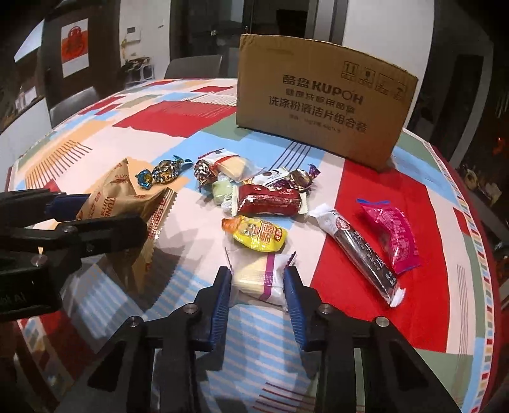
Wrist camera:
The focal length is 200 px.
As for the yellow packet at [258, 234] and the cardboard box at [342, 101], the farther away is the cardboard box.
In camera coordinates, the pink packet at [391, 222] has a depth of 6 inches.
